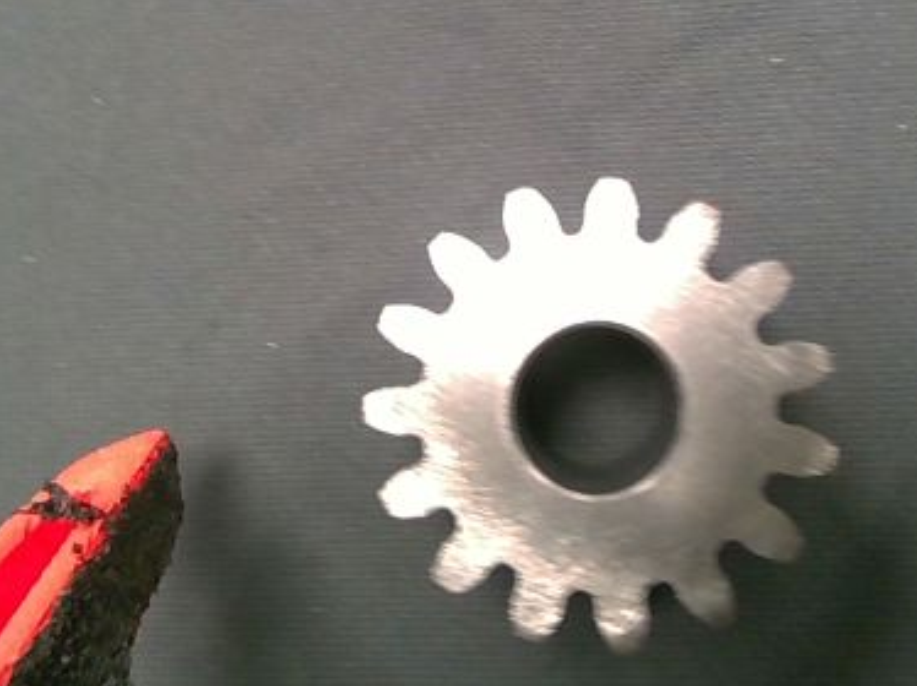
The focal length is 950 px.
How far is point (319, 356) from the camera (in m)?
0.112
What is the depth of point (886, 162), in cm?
10.8
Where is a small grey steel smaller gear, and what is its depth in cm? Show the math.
Pixel: (567, 542)
Endpoints: (578, 232), (627, 648)
Apparent size = √((627 − 578)² + (648 − 232)²) = 419 px
True size ≈ 3.7 cm
Depth = focal length × true size / apparent size = 950 × 3.7 / 419 = 8.4 cm
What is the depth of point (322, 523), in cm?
11.0
